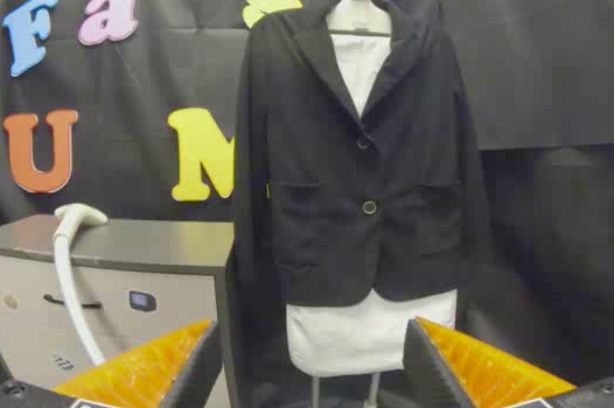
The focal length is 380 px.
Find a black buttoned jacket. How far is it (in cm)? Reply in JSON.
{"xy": [362, 157], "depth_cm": 63.7}
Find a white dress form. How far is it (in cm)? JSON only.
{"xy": [369, 333], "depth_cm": 61.8}
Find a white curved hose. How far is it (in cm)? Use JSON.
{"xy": [70, 299], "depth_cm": 41.3}
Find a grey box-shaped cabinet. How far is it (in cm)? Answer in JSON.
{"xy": [124, 299], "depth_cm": 49.3}
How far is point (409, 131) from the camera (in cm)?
65.2
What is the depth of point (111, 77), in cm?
99.3
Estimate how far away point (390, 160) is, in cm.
64.2
